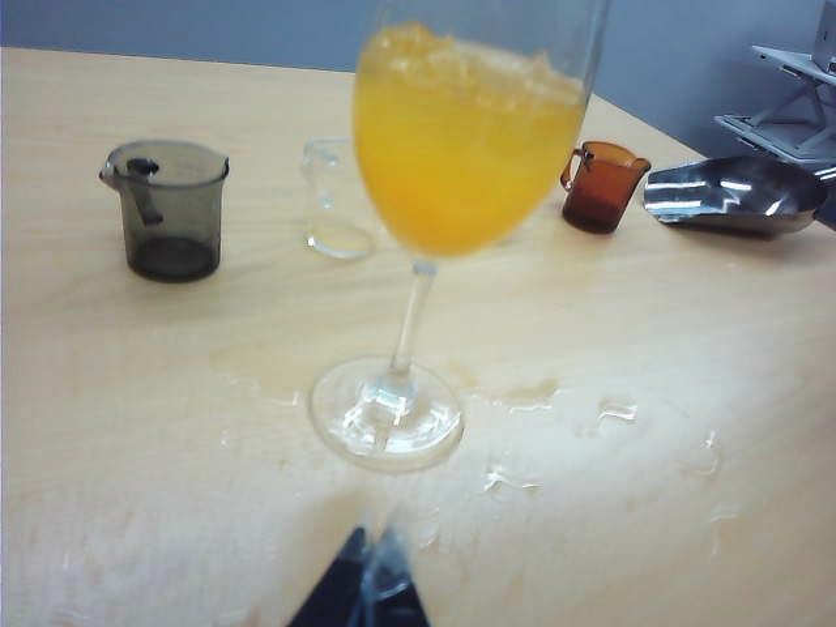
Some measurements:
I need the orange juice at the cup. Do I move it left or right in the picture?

Right.

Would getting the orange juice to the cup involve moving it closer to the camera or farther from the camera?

Farther.

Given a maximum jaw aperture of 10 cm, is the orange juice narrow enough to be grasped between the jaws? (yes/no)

Yes.

